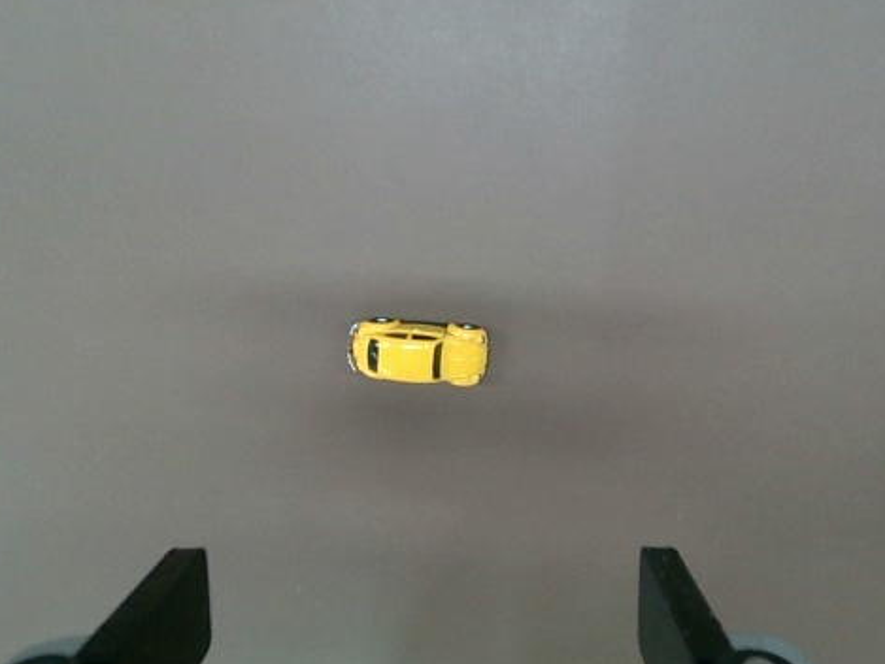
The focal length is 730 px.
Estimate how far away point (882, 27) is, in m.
0.525
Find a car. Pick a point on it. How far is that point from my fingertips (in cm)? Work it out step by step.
Where the fingertips would meet: pixel (426, 563), depth ≈ 16.4 cm
Car: pixel (393, 349), depth ≈ 55.7 cm
Forward = object depth − fingertip depth = 55.7 − 16.4 = 39.3 cm
Right of the fingertips ≈ -4.9 cm
Down from the fingertips ≈ -1.5 cm
Distance = √(forward² + right² + down²) = √(39.3² + (-4.9)² + (-1.5)²) = 39.6 cm
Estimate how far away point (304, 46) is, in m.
0.542
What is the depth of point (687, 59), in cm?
53.5
